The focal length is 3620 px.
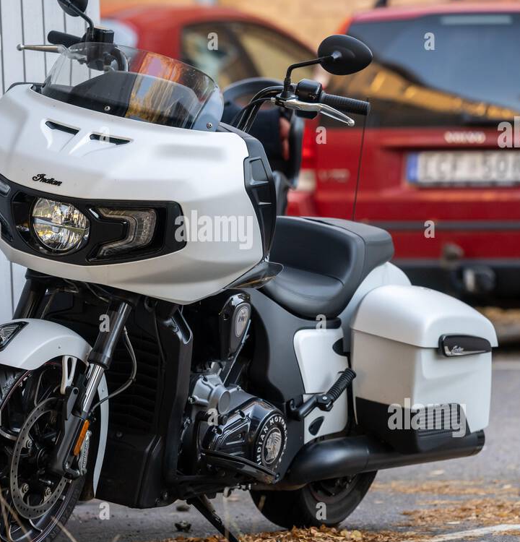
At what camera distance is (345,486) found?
1228 cm

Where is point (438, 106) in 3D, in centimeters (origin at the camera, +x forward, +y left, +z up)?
(1936, -96, 88)

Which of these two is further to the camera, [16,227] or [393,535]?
[393,535]

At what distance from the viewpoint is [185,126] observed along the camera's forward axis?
32.9 feet

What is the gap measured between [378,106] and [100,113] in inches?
383

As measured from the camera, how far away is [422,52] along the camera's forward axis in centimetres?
1967

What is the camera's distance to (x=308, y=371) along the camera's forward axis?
446 inches

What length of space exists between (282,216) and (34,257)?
7.40 feet

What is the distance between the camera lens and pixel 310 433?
1136cm

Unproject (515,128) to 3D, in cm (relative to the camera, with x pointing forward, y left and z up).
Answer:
(1914, -135, 75)

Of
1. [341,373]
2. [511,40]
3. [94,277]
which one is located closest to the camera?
[94,277]

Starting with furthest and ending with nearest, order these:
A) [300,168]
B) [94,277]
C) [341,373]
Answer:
[300,168] > [341,373] > [94,277]

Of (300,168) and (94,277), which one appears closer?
(94,277)

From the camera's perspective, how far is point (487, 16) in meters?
19.7

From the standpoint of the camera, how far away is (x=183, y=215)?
9.71 m

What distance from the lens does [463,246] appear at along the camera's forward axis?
19.5m

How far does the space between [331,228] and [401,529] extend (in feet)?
3.67

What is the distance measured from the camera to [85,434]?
9.87 meters

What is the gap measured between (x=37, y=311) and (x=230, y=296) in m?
0.62

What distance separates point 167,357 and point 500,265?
30.5 feet

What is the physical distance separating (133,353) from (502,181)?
29.8 ft

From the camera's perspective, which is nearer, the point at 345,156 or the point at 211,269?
the point at 211,269

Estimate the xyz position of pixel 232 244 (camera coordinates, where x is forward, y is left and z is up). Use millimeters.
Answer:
(10008, 77, 73)
